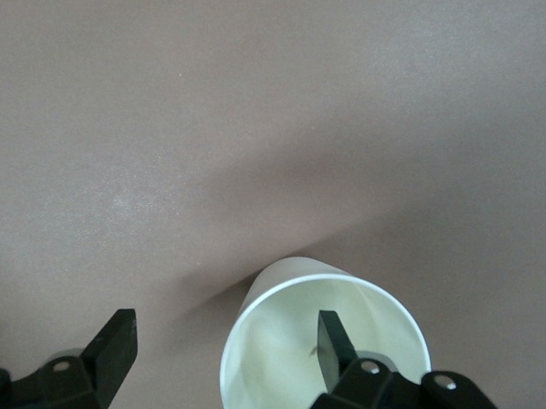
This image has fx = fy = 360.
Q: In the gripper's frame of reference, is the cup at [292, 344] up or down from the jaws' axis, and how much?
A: down 1.0 inches
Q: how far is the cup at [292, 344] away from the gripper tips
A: 2.4 inches
